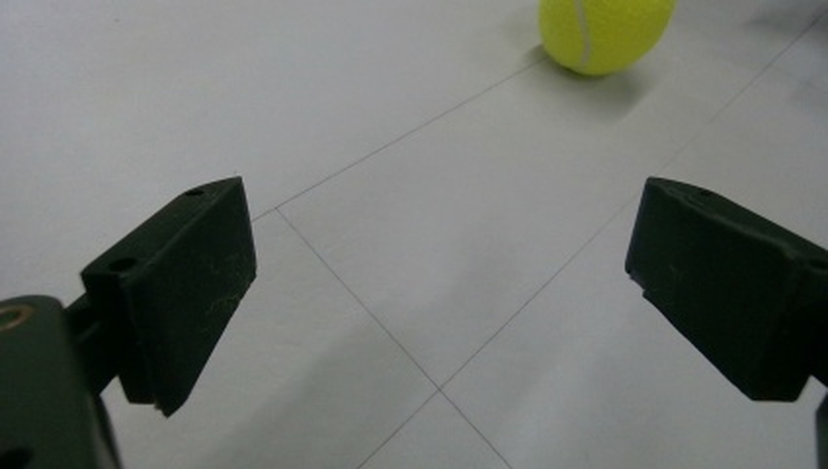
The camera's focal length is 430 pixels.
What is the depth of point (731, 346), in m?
0.071
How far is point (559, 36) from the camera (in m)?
0.216
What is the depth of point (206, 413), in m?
0.119
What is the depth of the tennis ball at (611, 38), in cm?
20.8
